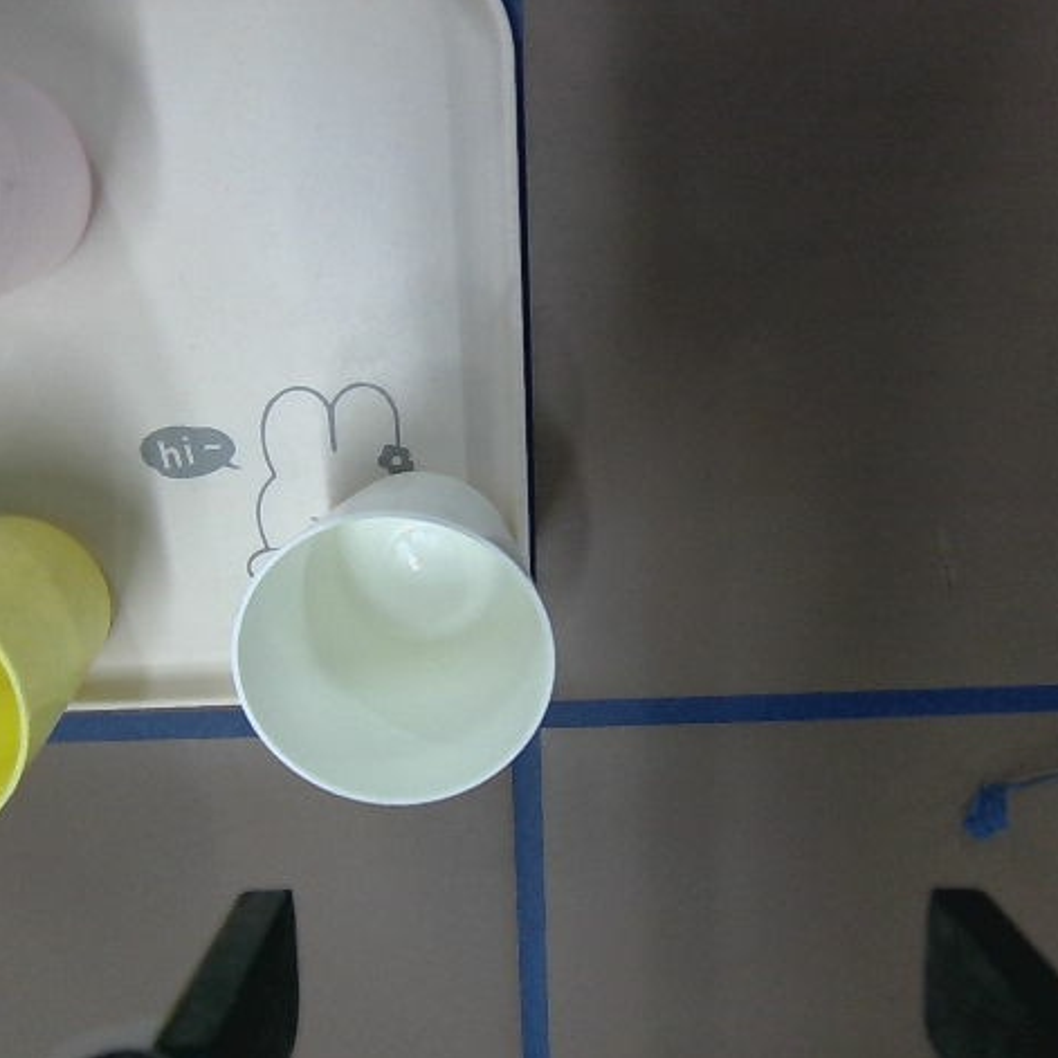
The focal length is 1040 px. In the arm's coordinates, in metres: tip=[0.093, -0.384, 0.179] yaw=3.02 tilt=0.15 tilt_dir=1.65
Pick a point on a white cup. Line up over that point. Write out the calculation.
White cup: pixel (391, 650)
Spot straight below the gripper: (564, 570)
Gap right in the picture ≈ -0.055 m
Gap up in the picture ≈ -0.022 m
Picture right, in the arm's axes = (cos(yaw), sin(yaw)) = (cos(3.02), sin(3.02)) = (-0.993, 0.121)
Picture up, in the arm's axes = (-sin(yaw), cos(yaw)) = (-0.121, -0.993)
Move = gap right × picture right + gap up × picture up = -0.055 × (-0.993, 0.121) + (-0.022) × (-0.121, -0.993) = (0.057, 0.015) m
Target = tip + move = (0.093, -0.384) + (0.057, 0.015) = (0.150, -0.369) m
Distance to move = √(0.057² + 0.015²) = 0.059 m
Lined up before the move (within 0.02 m)? 0.059 ≥ 0.02, so no
